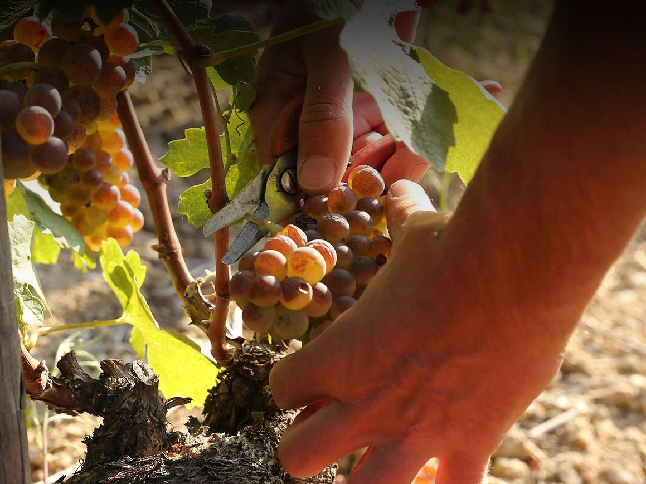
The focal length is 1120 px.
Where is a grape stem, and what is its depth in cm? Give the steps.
Location: (264, 42)
Edge pixels: (192, 63), (342, 19)
Span in the image = √((342 - 192)² + (63 - 19)²) = 156 px
Physical span ≈ 8.6 cm
Depth = focal length × physical span / span in the image = 1120 × 8.6 / 156 = 61.7 cm
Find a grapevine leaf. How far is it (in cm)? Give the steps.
Location: (421, 96)
Edge pixels: (347, 23), (481, 154)
Span in the image = √((481 - 347)² + (154 - 23)²) = 187 px
Physical span ≈ 9.4 cm
Depth = focal length × physical span / span in the image = 1120 × 9.4 / 187 = 56.3 cm
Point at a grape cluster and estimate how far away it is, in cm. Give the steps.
Location: (71, 120)
Edge pixels: (53, 19), (96, 249)
Span in the image = √((96 - 53)² + (249 - 19)²) = 234 px
Physical span ≈ 12.7 cm
Depth = focal length × physical span / span in the image = 1120 × 12.7 / 234 = 60.8 cm
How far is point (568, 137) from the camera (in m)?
0.467
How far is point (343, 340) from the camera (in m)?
0.549
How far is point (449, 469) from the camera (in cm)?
56.9
